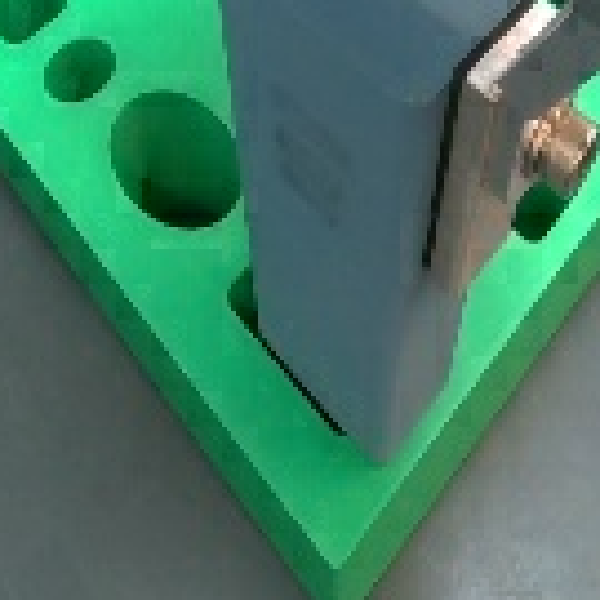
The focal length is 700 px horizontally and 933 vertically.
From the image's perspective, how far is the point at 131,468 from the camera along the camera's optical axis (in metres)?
0.248

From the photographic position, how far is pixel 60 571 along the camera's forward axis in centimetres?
23.4

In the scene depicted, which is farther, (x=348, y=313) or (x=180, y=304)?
(x=180, y=304)

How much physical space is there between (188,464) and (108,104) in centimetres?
10.2

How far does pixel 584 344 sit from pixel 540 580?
0.235ft

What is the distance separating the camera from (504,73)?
0.106 m

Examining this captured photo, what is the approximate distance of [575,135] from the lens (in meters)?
0.110

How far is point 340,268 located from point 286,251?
0.062 ft

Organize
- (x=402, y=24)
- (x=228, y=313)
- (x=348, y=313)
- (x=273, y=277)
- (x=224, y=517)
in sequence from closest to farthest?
(x=402, y=24) → (x=348, y=313) → (x=273, y=277) → (x=228, y=313) → (x=224, y=517)

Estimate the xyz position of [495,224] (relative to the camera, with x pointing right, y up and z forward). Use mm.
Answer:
(36, 10, 127)

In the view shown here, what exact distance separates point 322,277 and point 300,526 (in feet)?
0.192

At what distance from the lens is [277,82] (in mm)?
131

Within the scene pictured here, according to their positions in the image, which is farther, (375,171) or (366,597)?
(366,597)

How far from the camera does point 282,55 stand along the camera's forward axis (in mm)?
125

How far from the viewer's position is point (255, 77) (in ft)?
0.446

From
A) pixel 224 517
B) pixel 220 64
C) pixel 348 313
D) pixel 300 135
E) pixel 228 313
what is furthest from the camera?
pixel 220 64

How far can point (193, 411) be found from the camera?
22.4cm

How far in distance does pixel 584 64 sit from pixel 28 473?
0.706ft

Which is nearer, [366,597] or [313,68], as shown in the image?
[313,68]

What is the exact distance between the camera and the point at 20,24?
29.9 centimetres

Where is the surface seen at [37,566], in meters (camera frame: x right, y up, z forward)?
(-0.088, -0.067, 0.235)

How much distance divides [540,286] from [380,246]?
0.099 metres

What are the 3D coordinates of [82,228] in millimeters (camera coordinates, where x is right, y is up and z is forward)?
(-72, 18, 230)
